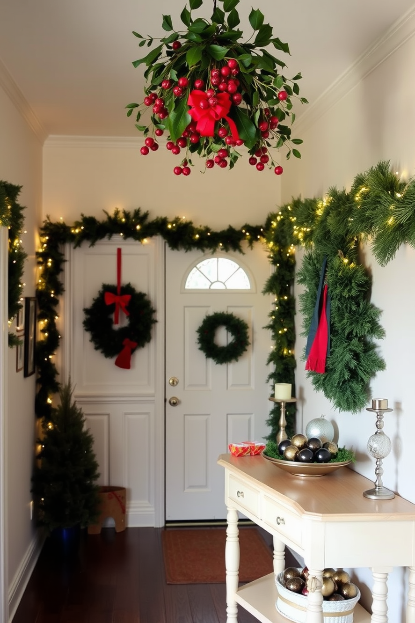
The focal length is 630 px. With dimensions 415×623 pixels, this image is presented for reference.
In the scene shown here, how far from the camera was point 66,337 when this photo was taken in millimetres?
4744

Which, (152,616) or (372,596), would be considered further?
(152,616)

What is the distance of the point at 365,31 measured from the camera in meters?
2.89

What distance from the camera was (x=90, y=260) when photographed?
15.7 ft

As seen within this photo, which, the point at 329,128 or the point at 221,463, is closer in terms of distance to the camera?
the point at 221,463

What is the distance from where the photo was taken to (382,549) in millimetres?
2358

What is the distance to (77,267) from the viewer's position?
15.6ft

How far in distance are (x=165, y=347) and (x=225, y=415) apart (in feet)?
2.33

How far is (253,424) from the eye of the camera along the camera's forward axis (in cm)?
491

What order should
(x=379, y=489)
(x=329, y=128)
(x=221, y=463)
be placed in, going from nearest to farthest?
(x=379, y=489), (x=221, y=463), (x=329, y=128)

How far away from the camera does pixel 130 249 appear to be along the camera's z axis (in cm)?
482

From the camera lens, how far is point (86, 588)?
12.0ft

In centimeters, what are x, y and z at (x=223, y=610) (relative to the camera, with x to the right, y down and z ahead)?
(9, 162, 339)

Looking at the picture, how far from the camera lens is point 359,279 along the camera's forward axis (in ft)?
9.89

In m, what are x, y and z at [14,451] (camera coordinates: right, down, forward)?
(-1.13, 0.82, 3.68)

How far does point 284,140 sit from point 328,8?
92 cm

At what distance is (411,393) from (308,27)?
5.65 ft

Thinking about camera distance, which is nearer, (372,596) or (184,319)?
(372,596)

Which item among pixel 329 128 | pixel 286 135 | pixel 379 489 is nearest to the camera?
pixel 286 135

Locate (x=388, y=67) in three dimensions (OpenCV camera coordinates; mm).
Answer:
(834, -1126, 2886)

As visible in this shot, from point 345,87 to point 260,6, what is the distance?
0.88m

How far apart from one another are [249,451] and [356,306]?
0.93 meters

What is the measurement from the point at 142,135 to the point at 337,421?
255 cm
